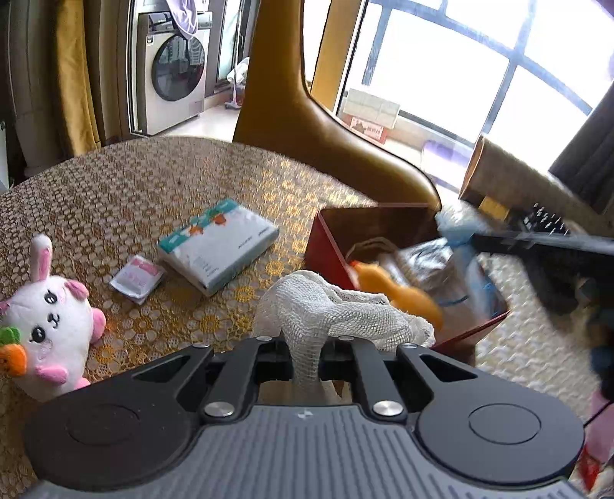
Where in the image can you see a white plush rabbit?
(53,322)

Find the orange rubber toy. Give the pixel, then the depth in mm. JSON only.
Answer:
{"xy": [399, 291], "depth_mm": 258}

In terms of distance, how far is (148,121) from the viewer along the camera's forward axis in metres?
1.431

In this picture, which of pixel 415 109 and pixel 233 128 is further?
pixel 415 109

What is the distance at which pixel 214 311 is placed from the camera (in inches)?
10.50

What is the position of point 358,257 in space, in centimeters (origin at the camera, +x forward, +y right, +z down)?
(33.8, 6.5, 0.2)

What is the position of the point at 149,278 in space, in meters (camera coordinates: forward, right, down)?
(0.267, -0.159, 0.023)

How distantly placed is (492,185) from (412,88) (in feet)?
6.088

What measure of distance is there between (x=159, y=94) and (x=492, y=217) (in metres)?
1.825

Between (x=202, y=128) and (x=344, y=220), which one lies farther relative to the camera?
(x=202, y=128)

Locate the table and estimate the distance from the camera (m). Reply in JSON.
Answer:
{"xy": [114, 191], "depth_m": 0.362}

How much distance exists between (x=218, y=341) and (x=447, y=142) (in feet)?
8.147

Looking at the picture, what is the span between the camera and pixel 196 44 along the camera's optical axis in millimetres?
1424

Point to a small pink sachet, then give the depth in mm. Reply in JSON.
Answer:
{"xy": [138, 275], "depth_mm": 266}

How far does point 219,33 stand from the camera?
64.44 inches

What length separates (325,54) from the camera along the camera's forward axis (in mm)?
762

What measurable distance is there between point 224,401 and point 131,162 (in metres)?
0.503

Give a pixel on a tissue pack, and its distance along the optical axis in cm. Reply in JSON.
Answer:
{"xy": [218, 245], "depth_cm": 29.5}

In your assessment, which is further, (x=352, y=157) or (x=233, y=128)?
(x=233, y=128)

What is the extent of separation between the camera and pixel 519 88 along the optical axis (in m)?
1.525

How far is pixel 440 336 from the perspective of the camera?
238 millimetres

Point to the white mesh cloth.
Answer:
(307, 338)

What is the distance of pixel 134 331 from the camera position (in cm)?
23.1
